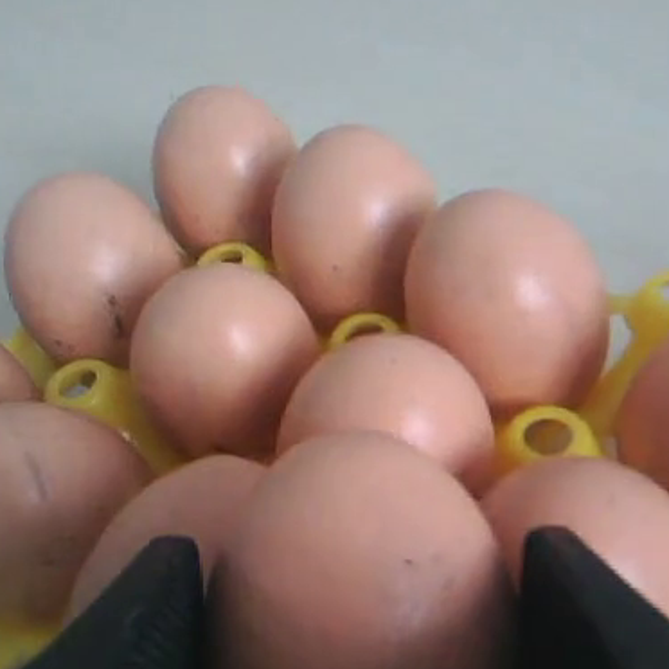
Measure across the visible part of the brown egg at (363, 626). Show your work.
True span: about 3.8 cm
Opposite edges: (207, 626), (513, 626)
Apparent span = 513 - 207 = 306 px
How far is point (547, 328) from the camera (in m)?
0.174
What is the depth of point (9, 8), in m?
0.456
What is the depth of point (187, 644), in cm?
10.8
